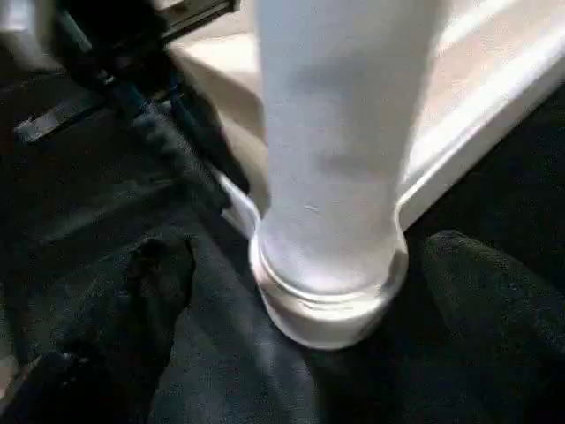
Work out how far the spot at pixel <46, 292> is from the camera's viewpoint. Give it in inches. about 9.3 in
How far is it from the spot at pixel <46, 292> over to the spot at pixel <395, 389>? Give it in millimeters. about 234 mm
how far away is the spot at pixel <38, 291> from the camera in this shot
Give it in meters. about 0.236 m
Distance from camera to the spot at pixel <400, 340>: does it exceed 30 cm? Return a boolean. false
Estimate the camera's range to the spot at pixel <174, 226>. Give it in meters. about 0.276 m
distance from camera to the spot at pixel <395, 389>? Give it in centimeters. about 19.8 cm
